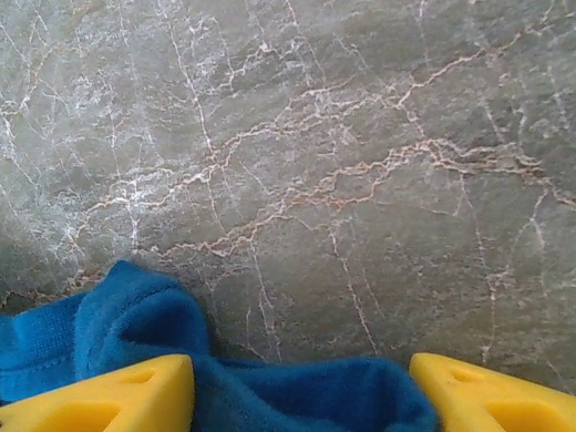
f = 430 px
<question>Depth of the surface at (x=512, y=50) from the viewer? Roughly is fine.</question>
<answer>Roughly 76 mm.</answer>
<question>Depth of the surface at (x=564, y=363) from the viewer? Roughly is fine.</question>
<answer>Roughly 79 mm.</answer>
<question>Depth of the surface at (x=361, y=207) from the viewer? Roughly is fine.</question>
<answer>Roughly 93 mm.</answer>
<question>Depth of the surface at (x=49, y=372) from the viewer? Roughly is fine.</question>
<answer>Roughly 114 mm.</answer>
